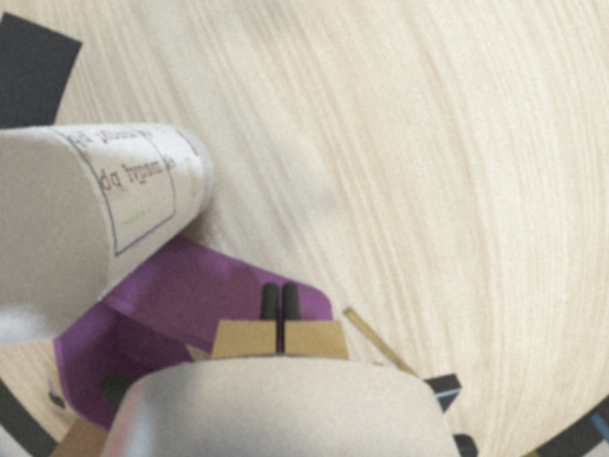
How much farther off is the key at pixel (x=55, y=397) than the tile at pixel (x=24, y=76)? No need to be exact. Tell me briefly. Roughly 0.10 m farther from the camera.
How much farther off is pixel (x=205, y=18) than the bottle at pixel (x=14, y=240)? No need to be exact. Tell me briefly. Roughly 0.08 m farther from the camera.
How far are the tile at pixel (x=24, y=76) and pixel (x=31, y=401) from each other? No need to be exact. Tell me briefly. About 0.40 m, straight-line.
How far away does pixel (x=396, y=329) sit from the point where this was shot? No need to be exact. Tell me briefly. Roughly 0.17 m from the viewpoint.
